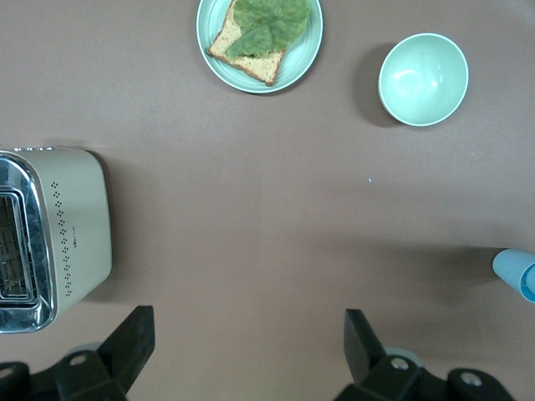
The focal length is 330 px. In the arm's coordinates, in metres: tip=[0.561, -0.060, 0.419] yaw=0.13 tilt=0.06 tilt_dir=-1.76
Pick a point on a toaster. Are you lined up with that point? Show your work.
Toaster: pixel (72, 230)
Spot straight below the gripper: (269, 204)
Gap right in the image ≈ -0.283 m
Gap up in the image ≈ -0.014 m
Image right, in the arm's axes = (cos(yaw), sin(yaw)) = (cos(0.13), sin(0.13)) = (0.992, 0.130)
Image up, in the arm's axes = (-sin(yaw), cos(yaw)) = (-0.130, 0.992)
Move = gap right · image right + gap up · image up = -0.283 · (0.992, 0.130) + (-0.014) · (-0.130, 0.992) = (-0.279, -0.051) m
New position = tip + move = (0.561, -0.060) + (-0.279, -0.051) = (0.282, -0.111) m
Distance to move = √((-0.279)² + (-0.051)²) = 0.284 m
Lined up (within 0.02 m)? 0.284 ≥ 0.02, so no
